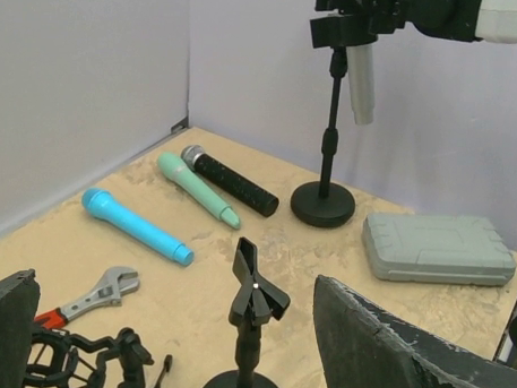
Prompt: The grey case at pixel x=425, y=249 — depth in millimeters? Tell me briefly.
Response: Roughly 712 millimeters from the viewpoint.

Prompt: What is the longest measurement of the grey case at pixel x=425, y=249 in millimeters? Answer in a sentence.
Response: I'd say 204 millimeters.

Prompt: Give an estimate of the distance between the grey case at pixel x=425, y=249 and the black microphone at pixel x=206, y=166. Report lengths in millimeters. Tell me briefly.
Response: Roughly 405 millimeters.

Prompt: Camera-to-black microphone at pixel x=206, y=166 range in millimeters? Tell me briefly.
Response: Roughly 918 millimeters from the viewpoint.

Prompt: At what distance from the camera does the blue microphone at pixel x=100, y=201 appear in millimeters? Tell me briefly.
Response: 821 millimeters.

